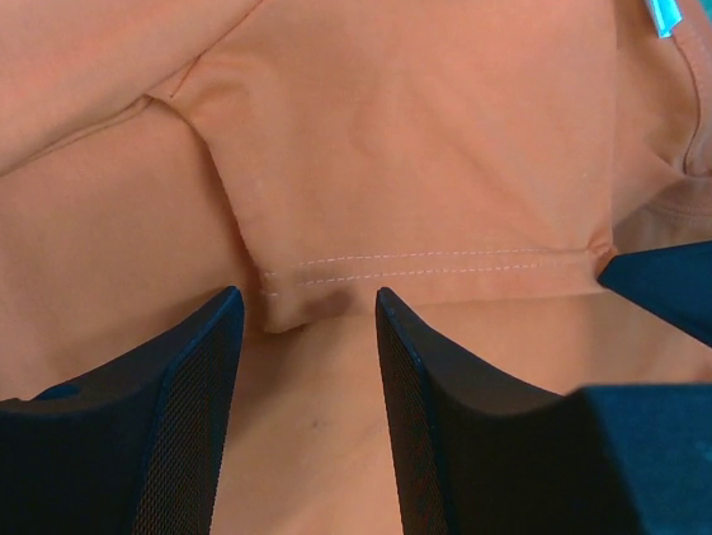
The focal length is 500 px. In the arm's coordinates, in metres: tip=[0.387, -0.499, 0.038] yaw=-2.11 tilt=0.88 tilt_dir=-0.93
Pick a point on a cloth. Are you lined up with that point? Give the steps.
Cloth: at (311, 116)
Where the gripper would land if lowered straight down: (298, 295)
Offset right in the image ≈ 0.003 m
Offset up in the image ≈ 0.055 m
Image right, in the arm's axes = (cos(yaw), sin(yaw)) = (cos(-2.11), sin(-2.11)) = (-0.513, -0.858)
Image up, in the arm's axes = (-sin(yaw), cos(yaw)) = (0.858, -0.513)
Move = offset right × image right + offset up × image up = 0.003 × (-0.513, -0.858) + 0.055 × (0.858, -0.513) = (0.046, -0.031) m
Target = tip + move = (0.387, -0.499) + (0.046, -0.031) = (0.433, -0.530) m
Distance to move = √(0.046² + (-0.031)²) = 0.055 m
Lined up (within 0.02 m)? 0.055 ≥ 0.02, so no
